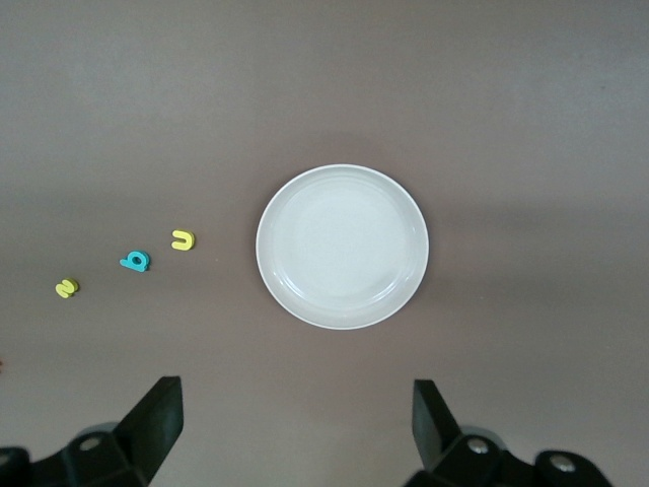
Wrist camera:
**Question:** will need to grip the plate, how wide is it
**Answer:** 197mm

